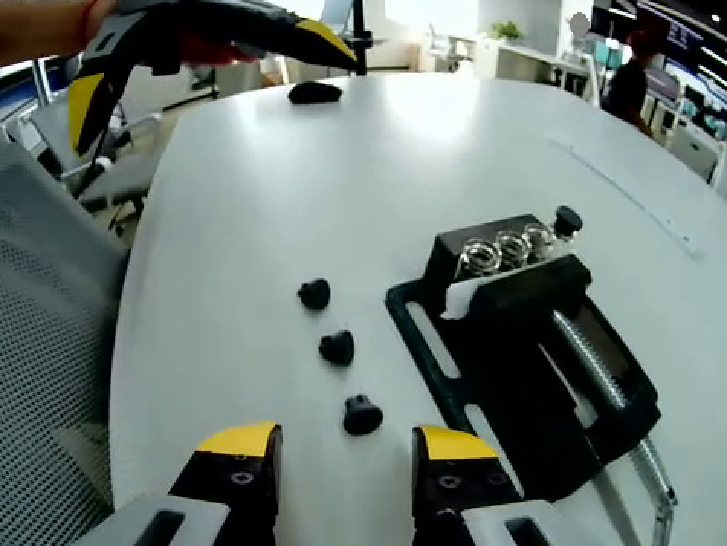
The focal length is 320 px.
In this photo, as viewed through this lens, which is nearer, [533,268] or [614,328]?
[533,268]

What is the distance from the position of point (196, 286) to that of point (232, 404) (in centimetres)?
9.4

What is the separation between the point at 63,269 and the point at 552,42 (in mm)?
6450

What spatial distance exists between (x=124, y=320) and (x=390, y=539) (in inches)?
8.28

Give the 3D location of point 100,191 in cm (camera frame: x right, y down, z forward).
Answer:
(-108.6, -34.6, 99.3)

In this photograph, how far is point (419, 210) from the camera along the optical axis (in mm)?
267

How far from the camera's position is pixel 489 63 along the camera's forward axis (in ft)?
10.19

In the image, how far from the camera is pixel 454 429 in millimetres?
139

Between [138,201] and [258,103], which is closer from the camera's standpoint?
[258,103]

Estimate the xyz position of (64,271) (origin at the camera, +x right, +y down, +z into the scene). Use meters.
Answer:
(-0.217, -0.002, 0.163)

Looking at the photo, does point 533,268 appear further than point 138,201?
No

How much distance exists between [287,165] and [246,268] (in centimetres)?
15.5

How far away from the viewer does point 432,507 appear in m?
0.06

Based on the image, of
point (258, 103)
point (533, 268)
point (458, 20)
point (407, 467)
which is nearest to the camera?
point (407, 467)

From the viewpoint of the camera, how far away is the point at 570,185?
320mm

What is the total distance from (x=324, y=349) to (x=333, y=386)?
0.02m

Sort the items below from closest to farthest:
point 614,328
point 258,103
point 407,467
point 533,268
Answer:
point 407,467, point 533,268, point 614,328, point 258,103

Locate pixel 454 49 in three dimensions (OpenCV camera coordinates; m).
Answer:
(1.296, -3.030, 3.556)

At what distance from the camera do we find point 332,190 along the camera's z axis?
288mm

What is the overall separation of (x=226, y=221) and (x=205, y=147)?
20.1cm

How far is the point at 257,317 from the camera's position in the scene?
0.19m

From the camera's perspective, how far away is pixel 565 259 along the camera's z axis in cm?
16.2

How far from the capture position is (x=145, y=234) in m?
0.25
